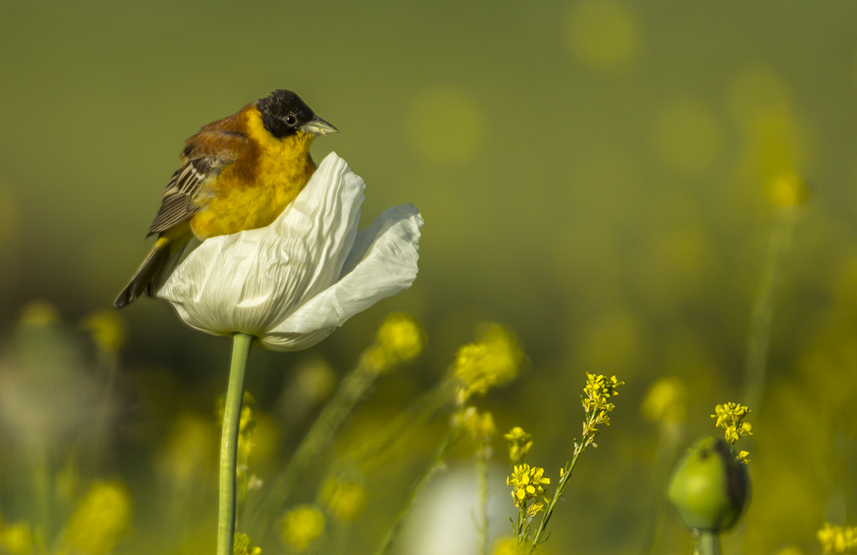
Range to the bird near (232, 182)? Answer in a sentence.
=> It's about 0.51 m away.
